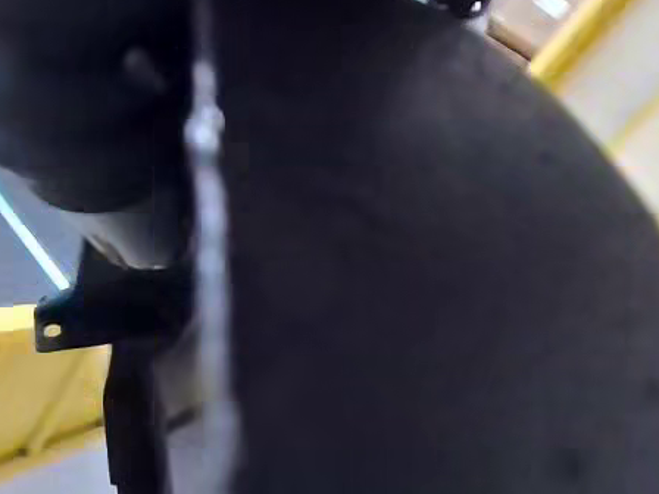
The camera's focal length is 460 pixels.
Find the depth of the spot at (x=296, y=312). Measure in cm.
4.5
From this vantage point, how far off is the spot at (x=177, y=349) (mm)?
93
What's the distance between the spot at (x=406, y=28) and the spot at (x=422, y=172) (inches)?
1.1
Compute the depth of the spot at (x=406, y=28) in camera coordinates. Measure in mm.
71
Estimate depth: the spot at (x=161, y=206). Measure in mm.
72
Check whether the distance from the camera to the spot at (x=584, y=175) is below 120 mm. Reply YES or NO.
YES
